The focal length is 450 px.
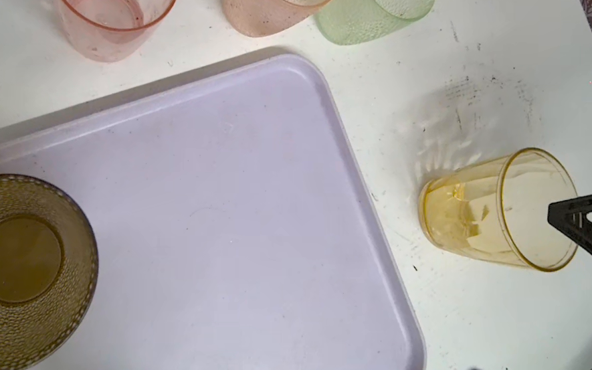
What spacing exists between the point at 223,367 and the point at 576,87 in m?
0.488

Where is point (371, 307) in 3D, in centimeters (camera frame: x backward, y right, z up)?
(-38.3, 5.7, -8.9)

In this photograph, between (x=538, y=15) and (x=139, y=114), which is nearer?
(x=139, y=114)

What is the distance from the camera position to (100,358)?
282 millimetres

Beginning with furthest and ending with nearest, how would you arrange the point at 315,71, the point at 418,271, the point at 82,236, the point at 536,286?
the point at 536,286 > the point at 418,271 > the point at 315,71 > the point at 82,236

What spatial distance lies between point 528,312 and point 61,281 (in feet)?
1.367

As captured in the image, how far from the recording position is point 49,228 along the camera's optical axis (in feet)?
0.879

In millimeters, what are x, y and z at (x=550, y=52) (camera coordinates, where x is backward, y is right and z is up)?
(-538, 280, 143)

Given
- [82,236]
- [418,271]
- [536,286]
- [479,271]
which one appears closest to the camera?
[82,236]

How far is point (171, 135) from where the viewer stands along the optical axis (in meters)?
0.315

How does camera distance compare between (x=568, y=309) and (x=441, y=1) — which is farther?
(x=568, y=309)

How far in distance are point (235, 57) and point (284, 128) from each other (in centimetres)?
6.7

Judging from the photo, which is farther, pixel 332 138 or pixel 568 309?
pixel 568 309

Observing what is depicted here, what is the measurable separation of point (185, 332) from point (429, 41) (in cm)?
33.6

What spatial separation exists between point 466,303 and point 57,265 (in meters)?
0.343

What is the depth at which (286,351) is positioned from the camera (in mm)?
344

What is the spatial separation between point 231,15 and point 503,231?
0.244 meters

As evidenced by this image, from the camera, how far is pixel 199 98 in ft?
1.077

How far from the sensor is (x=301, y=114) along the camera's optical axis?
1.212 ft

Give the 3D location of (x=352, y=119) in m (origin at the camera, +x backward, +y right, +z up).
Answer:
(-0.399, 0.046, 0.055)

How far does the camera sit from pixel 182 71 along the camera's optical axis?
12.88 inches

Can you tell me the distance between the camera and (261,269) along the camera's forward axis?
0.340m

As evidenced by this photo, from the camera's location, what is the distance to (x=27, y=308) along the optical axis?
0.836 ft
